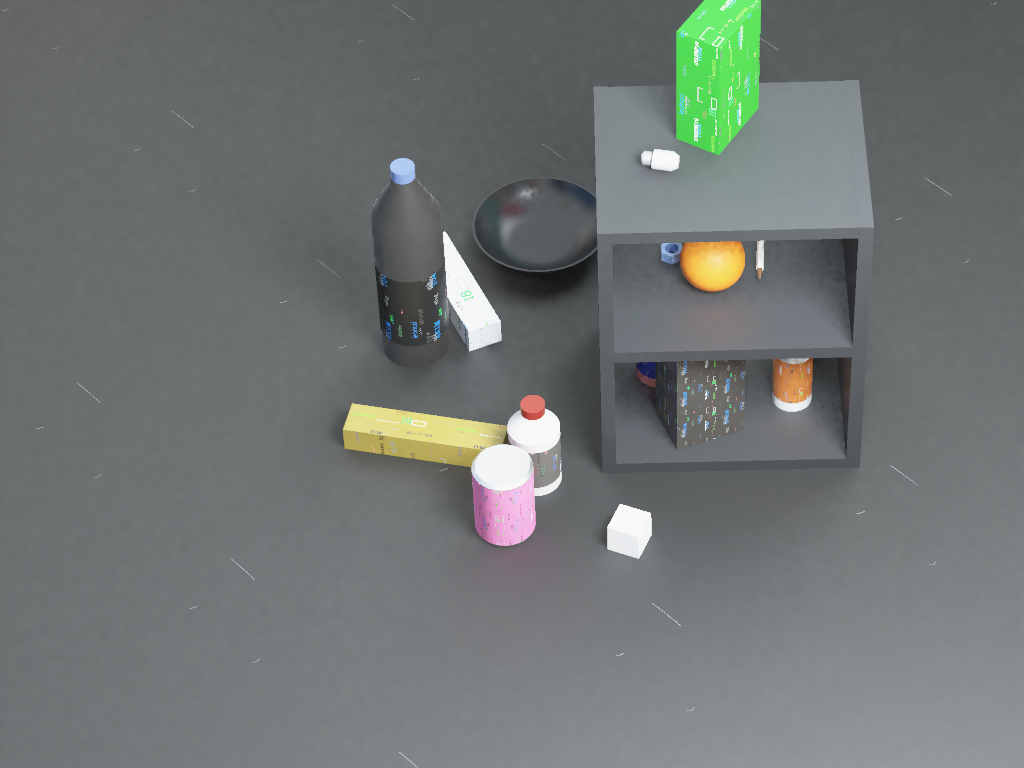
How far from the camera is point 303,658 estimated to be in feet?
13.159

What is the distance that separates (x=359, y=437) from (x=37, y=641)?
0.478 meters

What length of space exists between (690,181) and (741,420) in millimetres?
384

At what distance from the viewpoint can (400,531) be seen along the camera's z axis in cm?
414.1

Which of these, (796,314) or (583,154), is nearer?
(796,314)

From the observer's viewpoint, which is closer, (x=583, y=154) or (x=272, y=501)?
(x=272, y=501)

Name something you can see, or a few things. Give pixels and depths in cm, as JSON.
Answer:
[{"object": "nut", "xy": [671, 256], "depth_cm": 412.4}, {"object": "bottle", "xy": [410, 270], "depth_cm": 419.9}]

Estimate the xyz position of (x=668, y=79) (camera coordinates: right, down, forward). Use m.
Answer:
(0.216, -0.420, 4.685)

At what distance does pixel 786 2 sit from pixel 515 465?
103.9 centimetres

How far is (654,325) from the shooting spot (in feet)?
13.335

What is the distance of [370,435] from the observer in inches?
165.60

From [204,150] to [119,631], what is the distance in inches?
33.04

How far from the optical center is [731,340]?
4043 mm

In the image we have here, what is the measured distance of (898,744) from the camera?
389.5 cm

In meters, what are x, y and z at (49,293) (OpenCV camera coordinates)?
(-0.605, -0.118, 4.442)

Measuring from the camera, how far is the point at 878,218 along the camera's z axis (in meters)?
4.484

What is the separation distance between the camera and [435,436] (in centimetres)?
419.6

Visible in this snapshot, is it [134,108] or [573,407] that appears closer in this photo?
[573,407]
